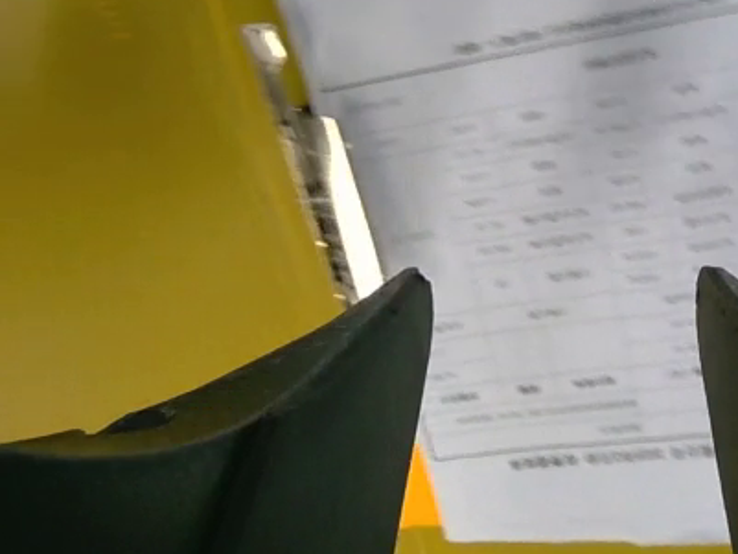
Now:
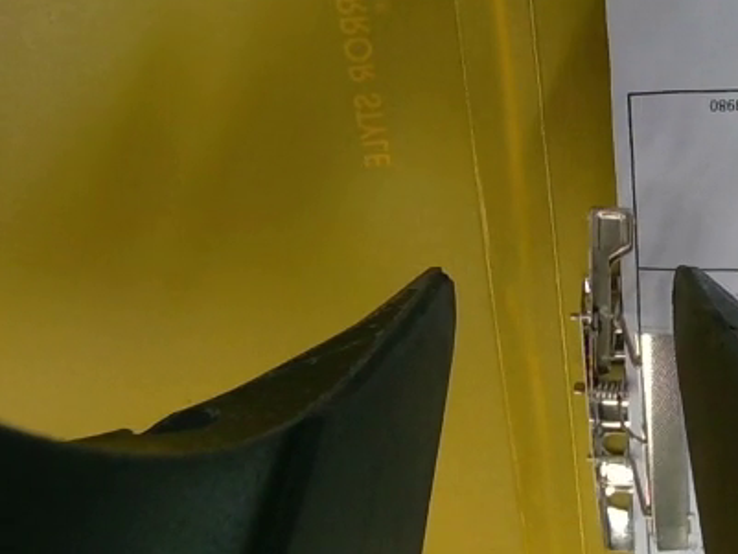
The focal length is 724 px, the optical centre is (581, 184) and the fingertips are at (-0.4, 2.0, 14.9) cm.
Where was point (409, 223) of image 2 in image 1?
[154, 83]
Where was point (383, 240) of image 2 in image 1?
[138, 100]
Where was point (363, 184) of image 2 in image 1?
[115, 58]
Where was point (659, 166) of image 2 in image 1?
[313, 8]
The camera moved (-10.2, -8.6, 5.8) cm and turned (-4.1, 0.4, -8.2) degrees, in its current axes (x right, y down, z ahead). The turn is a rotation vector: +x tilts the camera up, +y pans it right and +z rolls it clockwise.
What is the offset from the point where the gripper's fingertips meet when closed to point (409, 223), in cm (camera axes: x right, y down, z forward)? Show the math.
In image 1: (154, 83)
Lens distortion: small
Corrected for the turn = (154, 83) rotated by (4.1, -0.4, 8.2) degrees = (163, -33)
Disparity in y = -33 − 223 = -256 px
Pixels from centre = -33 − 184 = -217 px
Depth = (focal length × move down − pixels from centre × move ahead) ÷ disparity = (724 × (-8.6) − (-217) × 5.8) ÷ (-256) = (-6226.4 − (-1258.6)) ÷ (-256) = -4967.8 ÷ (-256) = 19.4 cm
Right of the camera = (x − centre x) × depth ÷ focal length = (409 − 581) × 19.4 ÷ 724 = -4.6 cm
Down from the camera = (y − centre y) × depth ÷ focal length = (223 − 184) × 19.4 ÷ 724 = 1.0 cm
Offset = (right, down, depth) − fingertips = (-4.6, 1.0, 19.4) − (-0.4, 2.0, 14.9) = (-4.2, -1.0, 4.5) cm
If I closed now, would that point be between the fingertips? no
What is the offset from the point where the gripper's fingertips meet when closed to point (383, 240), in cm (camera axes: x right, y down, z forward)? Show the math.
In image 1: (138, 100)
Lens distortion: small
Corrected for the turn = (138, 100) rotated by (4.1, -0.4, 8.2) degrees = (145, -18)
Disparity in y = -18 − 240 = -258 px
Pixels from centre = -18 − 184 = -202 px
Depth = (focal length × move down − pixels from centre × move ahead) ÷ disparity = (724 × (-8.6) − (-202) × 5.8) ÷ (-258) = (-6226.4 − (-1171.6)) ÷ (-258) = -5054.8 ÷ (-258) = 19.6 cm
Right of the camera = (x − centre x) × depth ÷ focal length = (383 − 581) × 19.6 ÷ 724 = -5.4 cm
Down from the camera = (y − centre y) × depth ÷ focal length = (240 − 184) × 19.6 ÷ 724 = 1.5 cm
Offset = (right, down, depth) − fingertips = (-5.4, 1.5, 19.6) − (-0.4, 2.0, 14.9) = (-5.0, -0.5, 4.7) cm
If I closed now, would that point be between the fingertips? no
